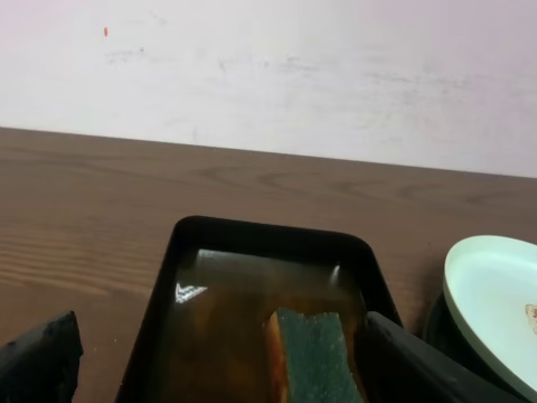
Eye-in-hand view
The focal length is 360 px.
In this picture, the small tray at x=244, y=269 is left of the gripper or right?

right

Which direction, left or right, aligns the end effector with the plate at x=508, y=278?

right

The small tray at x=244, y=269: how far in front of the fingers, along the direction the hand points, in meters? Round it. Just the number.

0.22

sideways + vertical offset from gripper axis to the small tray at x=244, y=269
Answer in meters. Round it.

right 0.02; down 0.14

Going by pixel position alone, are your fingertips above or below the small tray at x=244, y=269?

below

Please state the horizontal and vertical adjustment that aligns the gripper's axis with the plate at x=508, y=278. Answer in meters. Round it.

right 0.28; down 0.14

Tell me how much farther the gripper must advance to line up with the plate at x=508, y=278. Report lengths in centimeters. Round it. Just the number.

21

